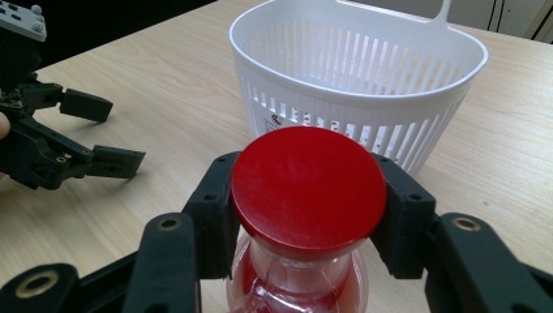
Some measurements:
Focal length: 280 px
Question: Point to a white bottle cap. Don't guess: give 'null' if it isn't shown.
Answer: null

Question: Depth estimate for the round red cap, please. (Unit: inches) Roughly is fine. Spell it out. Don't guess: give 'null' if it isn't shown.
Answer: three inches

